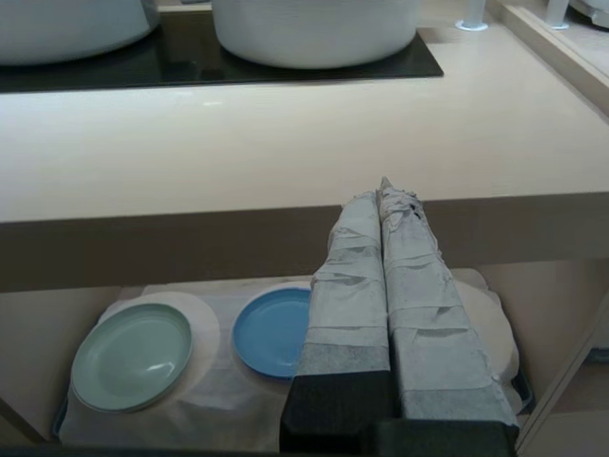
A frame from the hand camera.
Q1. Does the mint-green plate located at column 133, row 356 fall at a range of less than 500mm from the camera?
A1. nope

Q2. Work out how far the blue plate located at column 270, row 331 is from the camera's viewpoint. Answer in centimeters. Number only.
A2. 77.6

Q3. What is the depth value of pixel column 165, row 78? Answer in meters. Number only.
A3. 0.607

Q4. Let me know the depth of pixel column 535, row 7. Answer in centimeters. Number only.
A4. 77.4

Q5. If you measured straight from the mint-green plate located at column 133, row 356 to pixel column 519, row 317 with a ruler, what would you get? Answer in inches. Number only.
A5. 26.5

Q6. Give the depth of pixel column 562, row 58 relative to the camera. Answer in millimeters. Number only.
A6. 561

